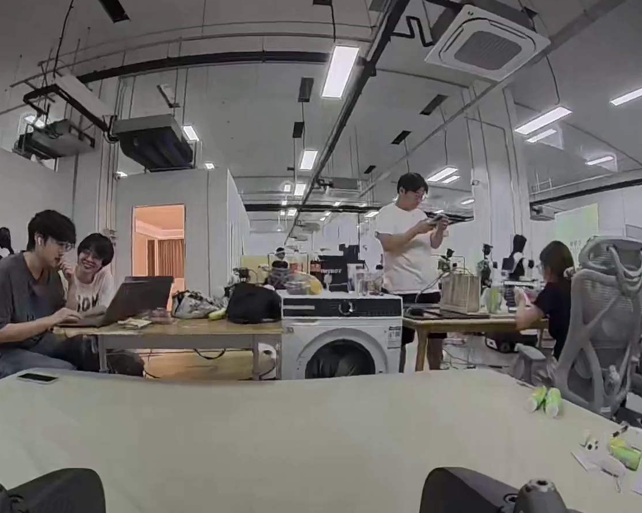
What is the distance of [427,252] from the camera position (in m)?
2.357

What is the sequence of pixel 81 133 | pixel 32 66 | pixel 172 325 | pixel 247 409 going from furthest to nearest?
1. pixel 81 133
2. pixel 32 66
3. pixel 172 325
4. pixel 247 409

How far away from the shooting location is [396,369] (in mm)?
1541

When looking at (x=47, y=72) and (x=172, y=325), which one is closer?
(x=172, y=325)

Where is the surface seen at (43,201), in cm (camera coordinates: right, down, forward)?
(-463.6, -119.6, 428.3)

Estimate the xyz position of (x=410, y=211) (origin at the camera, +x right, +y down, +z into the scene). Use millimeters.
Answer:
(649, -333, 2368)

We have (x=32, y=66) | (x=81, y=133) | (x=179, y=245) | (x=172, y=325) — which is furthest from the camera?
(x=179, y=245)

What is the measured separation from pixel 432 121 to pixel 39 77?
28.041 feet

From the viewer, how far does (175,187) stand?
5.981m

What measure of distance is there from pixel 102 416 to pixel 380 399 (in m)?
0.805

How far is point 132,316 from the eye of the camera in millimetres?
1263

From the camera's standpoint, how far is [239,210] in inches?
302.23

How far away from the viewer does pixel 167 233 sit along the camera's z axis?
6134 millimetres

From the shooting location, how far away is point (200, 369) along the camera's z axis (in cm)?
156.1

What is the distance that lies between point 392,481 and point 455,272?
1.360 meters

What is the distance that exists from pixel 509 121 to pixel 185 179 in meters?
6.901

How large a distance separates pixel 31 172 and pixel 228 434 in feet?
19.505

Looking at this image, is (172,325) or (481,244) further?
(481,244)

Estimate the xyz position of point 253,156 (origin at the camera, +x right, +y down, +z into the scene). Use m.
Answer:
(-1.752, -2.782, 8.719)

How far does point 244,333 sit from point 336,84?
3818mm

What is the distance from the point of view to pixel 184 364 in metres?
1.620

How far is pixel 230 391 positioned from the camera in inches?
38.19

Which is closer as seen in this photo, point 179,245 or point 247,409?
point 247,409
